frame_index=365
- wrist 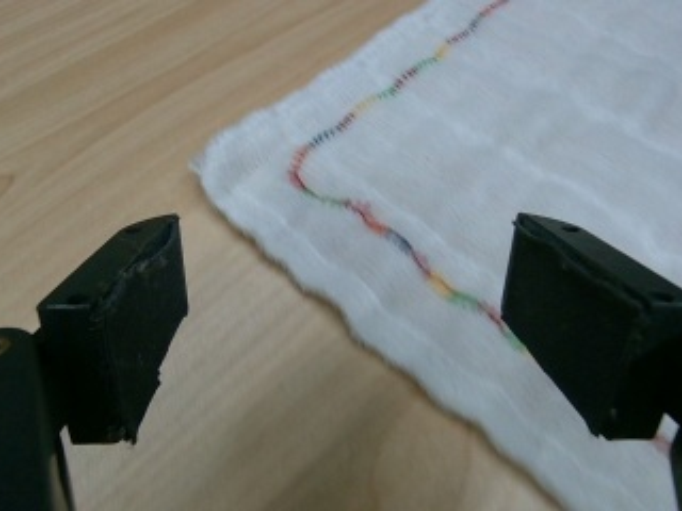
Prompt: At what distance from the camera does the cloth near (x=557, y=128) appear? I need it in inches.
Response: 7.6 in.

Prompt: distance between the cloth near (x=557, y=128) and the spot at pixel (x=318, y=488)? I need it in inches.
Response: 6.5 in.

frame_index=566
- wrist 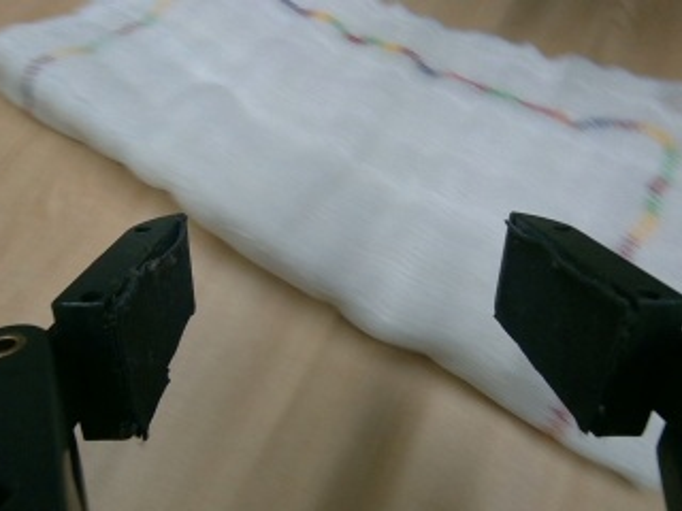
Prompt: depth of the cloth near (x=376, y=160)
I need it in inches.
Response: 6.8 in.

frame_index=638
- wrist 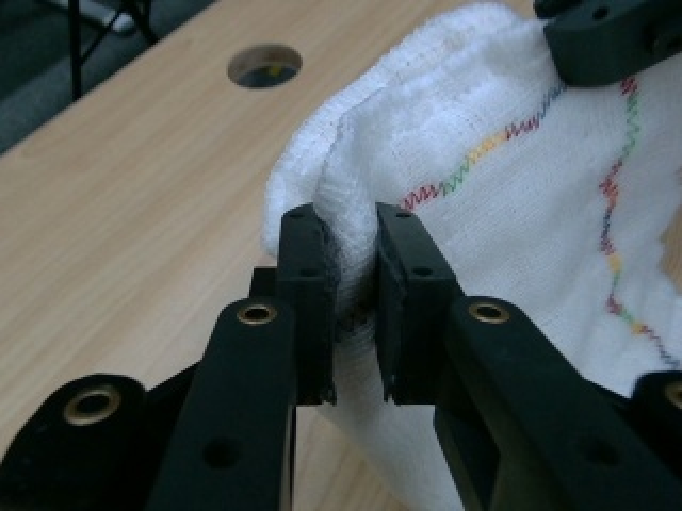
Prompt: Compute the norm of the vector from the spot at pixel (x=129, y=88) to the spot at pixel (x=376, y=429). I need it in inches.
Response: 11.5 in.

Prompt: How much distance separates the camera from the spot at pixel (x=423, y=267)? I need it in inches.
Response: 3.1 in.

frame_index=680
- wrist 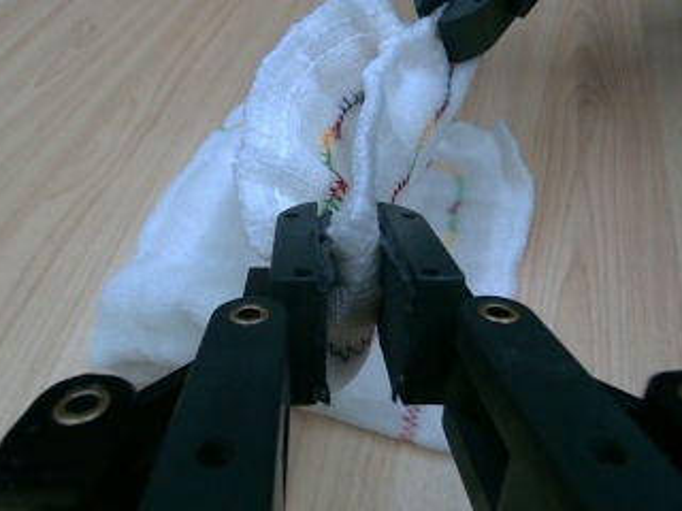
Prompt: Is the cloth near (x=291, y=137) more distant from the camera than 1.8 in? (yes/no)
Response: Yes.

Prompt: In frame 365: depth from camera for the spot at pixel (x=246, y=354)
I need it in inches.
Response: 5.4 in.

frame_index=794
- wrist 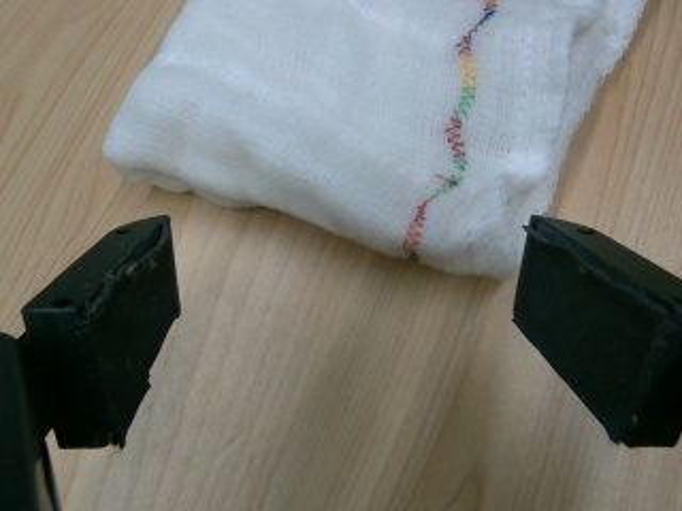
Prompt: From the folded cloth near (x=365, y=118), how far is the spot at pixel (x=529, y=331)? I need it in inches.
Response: 3.1 in.

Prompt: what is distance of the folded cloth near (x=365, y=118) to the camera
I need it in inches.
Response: 5.6 in.

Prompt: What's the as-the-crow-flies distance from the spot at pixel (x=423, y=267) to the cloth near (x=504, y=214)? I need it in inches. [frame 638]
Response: 1.8 in.

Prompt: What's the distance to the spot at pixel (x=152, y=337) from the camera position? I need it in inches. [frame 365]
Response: 3.2 in.

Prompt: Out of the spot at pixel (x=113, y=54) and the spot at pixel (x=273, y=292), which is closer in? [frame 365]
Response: The spot at pixel (x=273, y=292).

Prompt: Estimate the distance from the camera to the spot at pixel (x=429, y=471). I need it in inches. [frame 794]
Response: 4.8 in.

